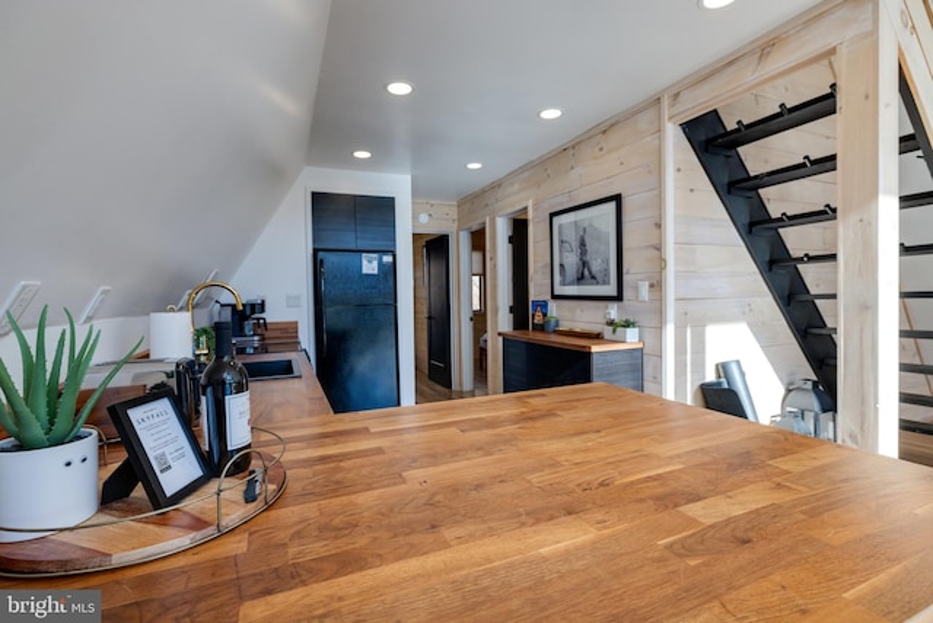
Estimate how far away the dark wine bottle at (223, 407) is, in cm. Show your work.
Opposite edges: (221, 321), (229, 476)
Real size: about 26.4 cm
Apparent size = sqrt((229 - 221)^2 + (476 - 321)^2) = 155 px
Focal length: about 450 px
Depth = focal length * real size / apparent size = 450 * 26.4 / 155 = 76.6 cm
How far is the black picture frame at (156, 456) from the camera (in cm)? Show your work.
Opposite edges: (156, 389), (156, 509)
Real size: about 18.4 cm
Apparent size = 509 - 389 = 120 px
Depth = focal length * real size / apparent size = 450 * 18.4 / 120 = 69.0 cm
